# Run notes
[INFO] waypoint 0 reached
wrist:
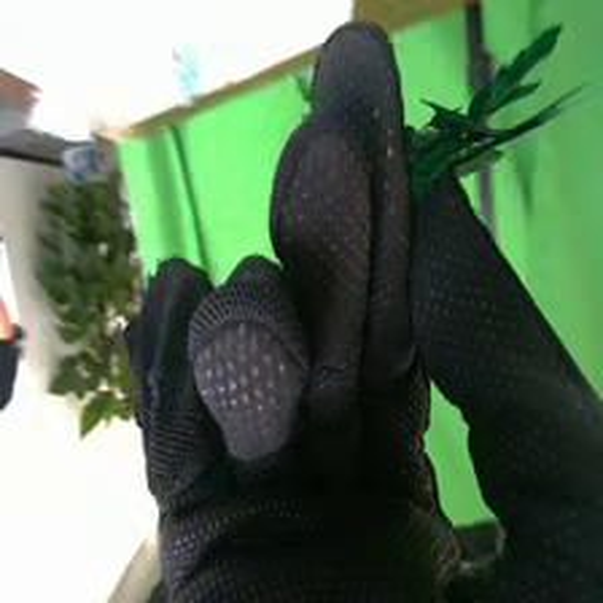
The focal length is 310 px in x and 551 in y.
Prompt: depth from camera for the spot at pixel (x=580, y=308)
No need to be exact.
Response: Roughly 4 ft from the viewpoint.

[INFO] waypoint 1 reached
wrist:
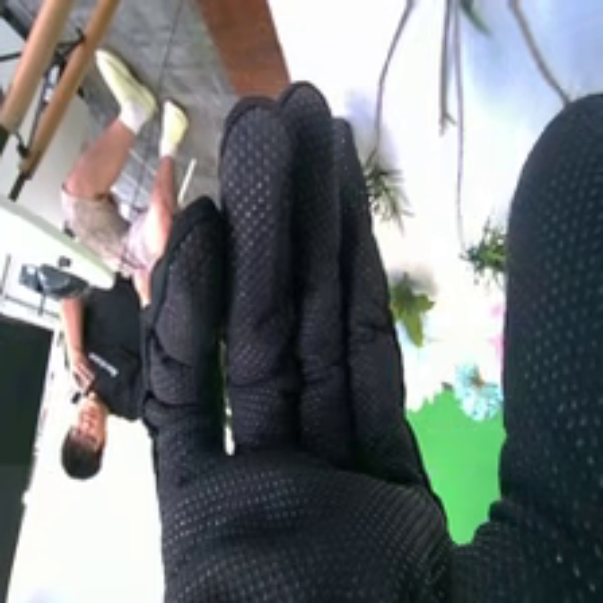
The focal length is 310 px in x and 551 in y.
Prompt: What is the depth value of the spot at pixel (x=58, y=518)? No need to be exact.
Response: The depth is 9 ft.

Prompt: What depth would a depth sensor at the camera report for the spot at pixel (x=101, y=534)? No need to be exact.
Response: Around 8 ft.

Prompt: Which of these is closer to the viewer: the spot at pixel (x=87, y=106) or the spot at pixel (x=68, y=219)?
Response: The spot at pixel (x=68, y=219) is nearer.

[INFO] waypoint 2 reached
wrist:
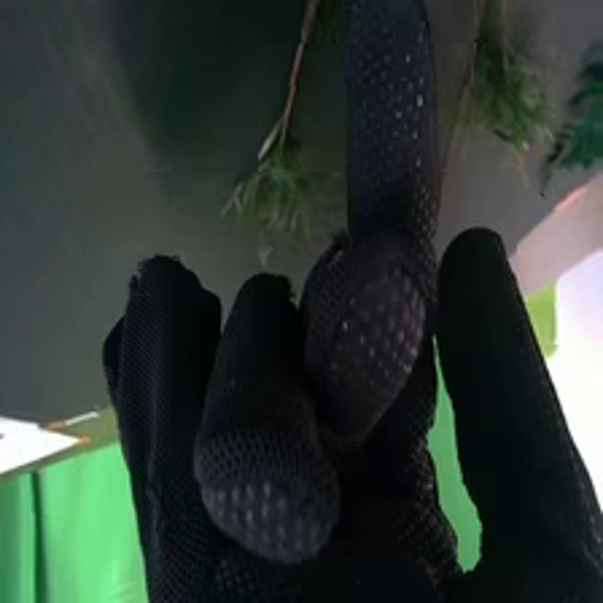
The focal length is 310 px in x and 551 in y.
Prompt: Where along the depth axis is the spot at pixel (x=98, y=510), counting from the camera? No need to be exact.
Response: 4 ft.

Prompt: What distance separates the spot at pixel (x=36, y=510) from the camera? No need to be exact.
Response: The spot at pixel (x=36, y=510) sits about 4 ft away.

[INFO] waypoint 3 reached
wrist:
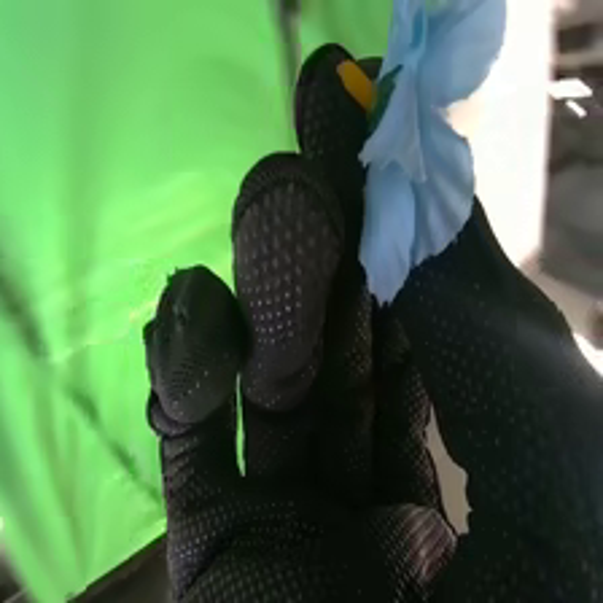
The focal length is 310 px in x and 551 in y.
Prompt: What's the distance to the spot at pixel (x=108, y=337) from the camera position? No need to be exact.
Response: About 3 ft from the camera.

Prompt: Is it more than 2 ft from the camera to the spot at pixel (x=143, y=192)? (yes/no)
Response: Yes.

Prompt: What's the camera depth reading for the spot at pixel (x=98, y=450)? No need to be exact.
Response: About 4 ft.

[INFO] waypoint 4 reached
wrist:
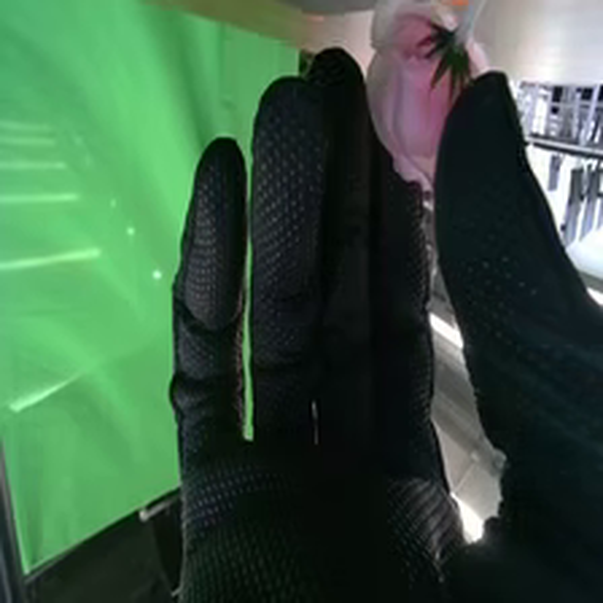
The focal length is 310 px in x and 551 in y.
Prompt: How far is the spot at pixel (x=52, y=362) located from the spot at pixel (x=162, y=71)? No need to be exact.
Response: They're about 2 ft apart.

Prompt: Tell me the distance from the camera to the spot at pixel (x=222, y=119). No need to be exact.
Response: The camera is 4 ft from the spot at pixel (x=222, y=119).

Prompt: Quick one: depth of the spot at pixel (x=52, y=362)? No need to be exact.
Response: Estimated at 3 ft.

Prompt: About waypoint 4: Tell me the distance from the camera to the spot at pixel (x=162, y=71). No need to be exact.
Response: Close to 3 ft.

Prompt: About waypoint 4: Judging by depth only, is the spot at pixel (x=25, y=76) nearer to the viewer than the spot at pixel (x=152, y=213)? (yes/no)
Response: Yes.

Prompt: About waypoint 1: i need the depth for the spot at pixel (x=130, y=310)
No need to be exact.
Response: It's 5 ft away.

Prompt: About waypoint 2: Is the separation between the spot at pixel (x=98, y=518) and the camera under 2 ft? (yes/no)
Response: No.

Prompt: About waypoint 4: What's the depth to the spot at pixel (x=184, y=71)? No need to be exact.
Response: It's roughly 3 ft from the lens.

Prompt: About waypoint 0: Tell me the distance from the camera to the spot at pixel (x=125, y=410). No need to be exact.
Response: Looks like 9 ft.

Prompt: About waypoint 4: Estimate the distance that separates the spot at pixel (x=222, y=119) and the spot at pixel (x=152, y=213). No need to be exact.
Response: 1 ft or so.

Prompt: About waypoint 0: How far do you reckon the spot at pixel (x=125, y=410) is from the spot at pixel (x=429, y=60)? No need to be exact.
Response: approx 10 ft

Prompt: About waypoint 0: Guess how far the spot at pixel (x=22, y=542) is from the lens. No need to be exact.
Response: I'd say 7 ft.

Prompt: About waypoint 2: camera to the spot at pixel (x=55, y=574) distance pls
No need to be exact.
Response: It's 3 ft away.

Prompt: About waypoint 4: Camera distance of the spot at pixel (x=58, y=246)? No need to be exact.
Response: The depth is 3 ft.

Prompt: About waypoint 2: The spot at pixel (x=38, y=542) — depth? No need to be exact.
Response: 3 ft.

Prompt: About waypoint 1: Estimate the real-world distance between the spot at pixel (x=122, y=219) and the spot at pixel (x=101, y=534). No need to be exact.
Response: 6 ft or so.

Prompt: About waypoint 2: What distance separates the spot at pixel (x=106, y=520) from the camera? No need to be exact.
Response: Maybe 4 ft.

